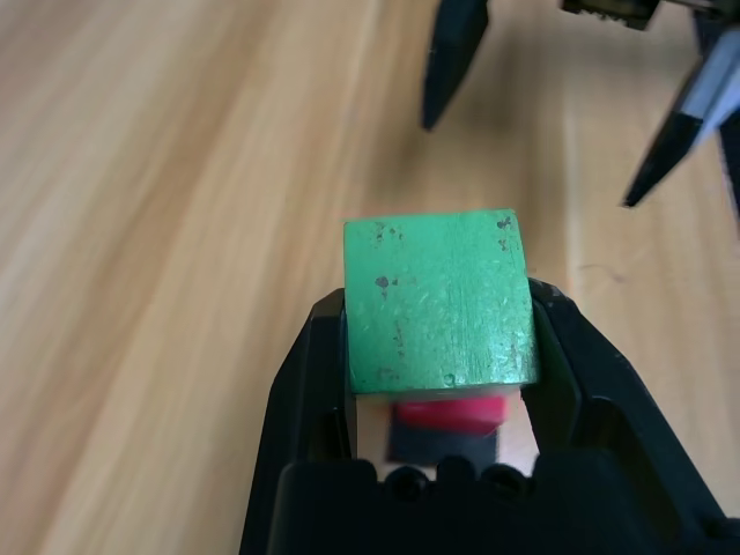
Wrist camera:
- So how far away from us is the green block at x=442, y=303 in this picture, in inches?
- Its depth is about 4.0 inches.
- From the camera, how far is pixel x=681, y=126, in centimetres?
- Looks like 14.3 centimetres.
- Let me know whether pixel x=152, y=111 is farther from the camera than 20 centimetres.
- Yes.
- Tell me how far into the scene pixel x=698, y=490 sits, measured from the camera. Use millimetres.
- About 63 millimetres.
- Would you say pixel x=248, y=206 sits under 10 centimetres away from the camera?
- No.
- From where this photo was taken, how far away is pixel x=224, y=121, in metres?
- It's about 0.301 metres away.
